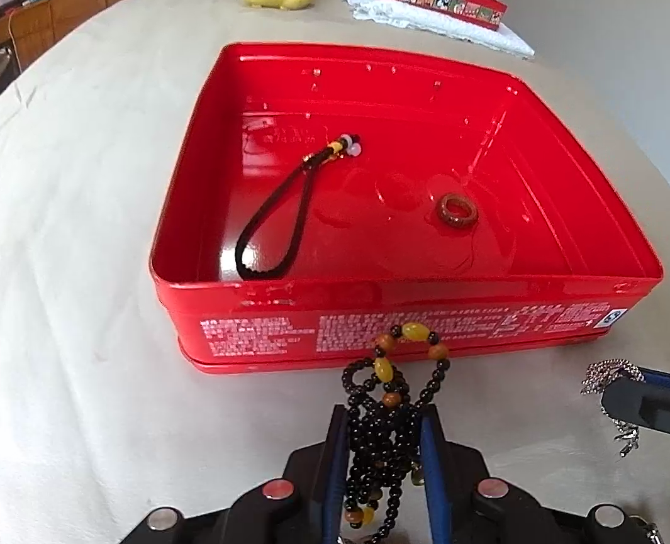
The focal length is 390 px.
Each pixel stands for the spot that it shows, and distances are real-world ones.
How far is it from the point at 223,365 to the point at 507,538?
134 mm

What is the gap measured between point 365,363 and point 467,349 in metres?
0.07

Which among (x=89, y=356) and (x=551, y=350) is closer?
(x=89, y=356)

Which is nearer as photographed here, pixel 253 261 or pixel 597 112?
pixel 253 261

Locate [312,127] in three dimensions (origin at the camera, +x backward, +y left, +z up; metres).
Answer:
(-0.299, 0.021, 0.118)

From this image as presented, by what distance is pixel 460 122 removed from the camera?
0.33m

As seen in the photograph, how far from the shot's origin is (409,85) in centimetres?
29.8

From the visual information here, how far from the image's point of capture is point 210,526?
67mm

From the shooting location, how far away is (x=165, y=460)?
140 mm

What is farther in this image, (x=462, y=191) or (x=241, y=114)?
(x=241, y=114)

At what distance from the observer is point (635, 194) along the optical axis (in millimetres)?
348

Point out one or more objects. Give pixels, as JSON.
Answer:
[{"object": "bunched black bead necklace", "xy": [384, 436]}]

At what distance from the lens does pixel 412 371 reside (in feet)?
0.59

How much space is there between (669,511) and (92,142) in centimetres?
50.1

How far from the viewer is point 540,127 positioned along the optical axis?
0.872ft

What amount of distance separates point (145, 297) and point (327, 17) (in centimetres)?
55.4

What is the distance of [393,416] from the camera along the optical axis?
0.11m

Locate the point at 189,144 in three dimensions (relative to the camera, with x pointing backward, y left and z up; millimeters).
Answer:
(-172, 72, 63)
